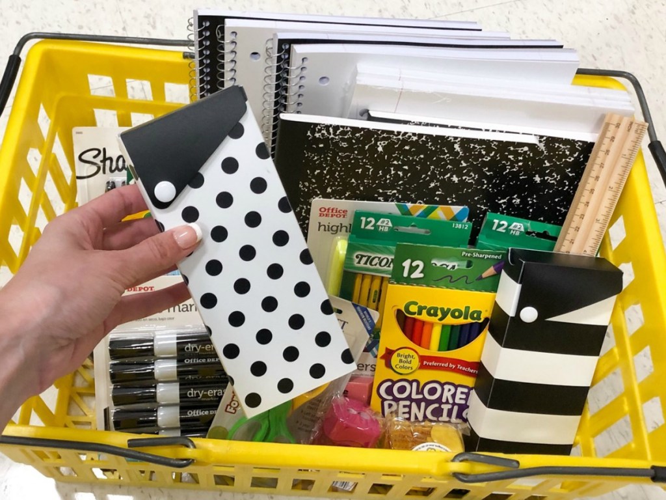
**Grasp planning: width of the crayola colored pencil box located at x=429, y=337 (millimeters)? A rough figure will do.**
Somewhere near 75 millimeters.

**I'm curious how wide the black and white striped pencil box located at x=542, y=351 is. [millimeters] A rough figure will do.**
The black and white striped pencil box located at x=542, y=351: about 78 millimeters.

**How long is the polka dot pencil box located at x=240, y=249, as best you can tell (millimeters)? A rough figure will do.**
around 194 millimeters

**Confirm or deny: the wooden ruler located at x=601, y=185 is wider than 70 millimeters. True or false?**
false

